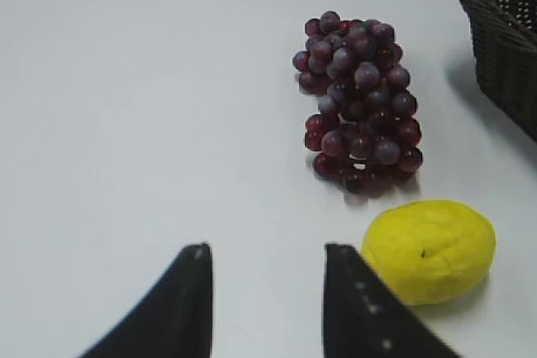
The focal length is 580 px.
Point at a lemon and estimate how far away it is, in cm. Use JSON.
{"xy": [429, 249], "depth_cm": 31.8}
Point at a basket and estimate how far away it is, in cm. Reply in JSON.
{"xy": [536, 45], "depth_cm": 37.5}
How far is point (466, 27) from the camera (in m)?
0.533
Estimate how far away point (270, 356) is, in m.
0.336
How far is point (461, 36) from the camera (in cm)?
52.5
